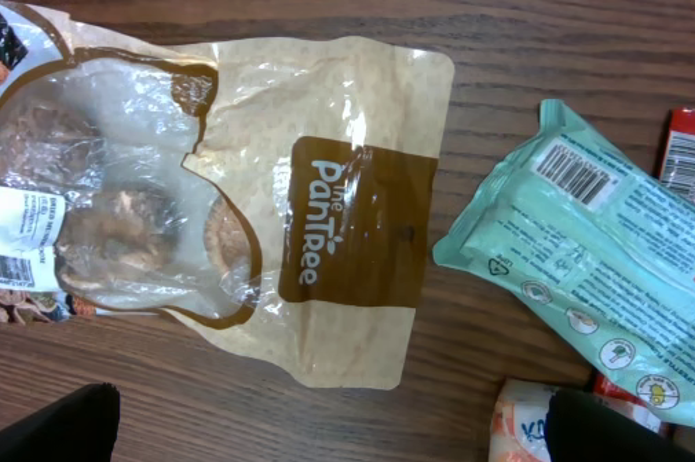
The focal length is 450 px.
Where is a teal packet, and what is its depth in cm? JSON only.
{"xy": [643, 277], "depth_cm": 16.6}
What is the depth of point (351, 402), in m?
0.22
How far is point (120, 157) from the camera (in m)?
0.20
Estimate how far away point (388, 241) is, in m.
0.20
